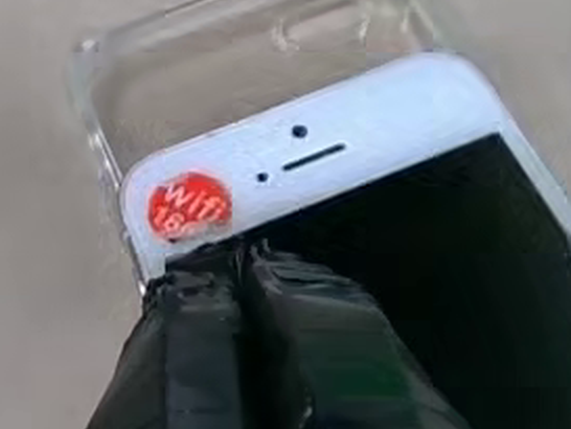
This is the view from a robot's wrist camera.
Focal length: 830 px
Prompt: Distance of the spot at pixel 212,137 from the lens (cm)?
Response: It's about 12.6 centimeters away.

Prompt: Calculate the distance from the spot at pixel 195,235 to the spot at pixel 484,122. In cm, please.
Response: It's about 4.7 centimeters.

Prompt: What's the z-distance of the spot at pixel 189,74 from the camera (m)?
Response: 0.142 meters.

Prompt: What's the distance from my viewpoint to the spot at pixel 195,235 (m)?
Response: 0.117 meters.

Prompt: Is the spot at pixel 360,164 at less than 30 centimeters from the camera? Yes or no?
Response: yes

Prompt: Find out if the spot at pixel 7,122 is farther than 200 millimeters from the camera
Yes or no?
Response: no

